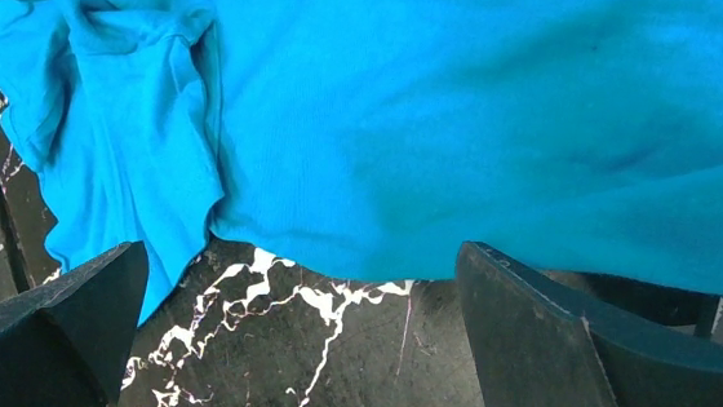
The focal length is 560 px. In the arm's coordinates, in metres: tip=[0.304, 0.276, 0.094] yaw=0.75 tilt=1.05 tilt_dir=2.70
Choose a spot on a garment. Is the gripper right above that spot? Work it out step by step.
Garment: at (354, 65)
Where the gripper would land: (392, 236)
Error right in the picture ≈ -0.014 m
Error up in the picture ≈ 0.067 m
Picture right, in the arm's axes = (cos(yaw), sin(yaw)) = (cos(0.75), sin(0.75)) = (0.732, 0.682)
Picture up, in the arm's axes = (-sin(yaw), cos(yaw)) = (-0.682, 0.732)
Move = error right × picture right + error up × picture up = -0.014 × (0.732, 0.682) + 0.067 × (-0.682, 0.732) = (-0.056, 0.039) m
Goal = tip + move = (0.304, 0.276) + (-0.056, 0.039) = (0.248, 0.315) m
Distance to move = √((-0.056)² + 0.039²) = 0.068 m
Lined up (within 0.02 m)? 0.068 ≥ 0.02, so no
